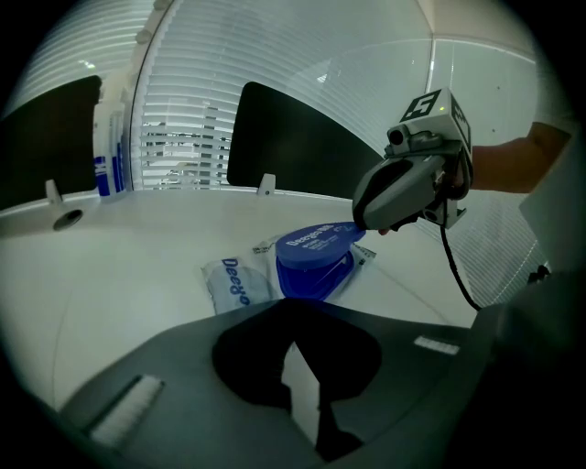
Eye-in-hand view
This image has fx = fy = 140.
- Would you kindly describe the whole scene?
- A wide-angle view shows a white tabletop with blue and white packages on it, and the camera's own dark gripper in the foreground. On the right, a person's arm is next to a grey handheld device with a black-and-white marker and a cable, which is at a blue item. Behind the table are dark panels and white slatted blinds.
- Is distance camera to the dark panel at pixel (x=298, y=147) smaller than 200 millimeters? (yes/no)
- no
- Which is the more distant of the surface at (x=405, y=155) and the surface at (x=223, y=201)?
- the surface at (x=223, y=201)
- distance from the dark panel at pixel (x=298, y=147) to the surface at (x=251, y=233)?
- ~265 millimeters
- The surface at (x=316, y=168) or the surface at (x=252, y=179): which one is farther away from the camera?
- the surface at (x=316, y=168)
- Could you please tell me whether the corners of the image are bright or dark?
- Dark, with heavy vignetting.
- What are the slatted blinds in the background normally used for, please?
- They are normally used to control light and give privacy.
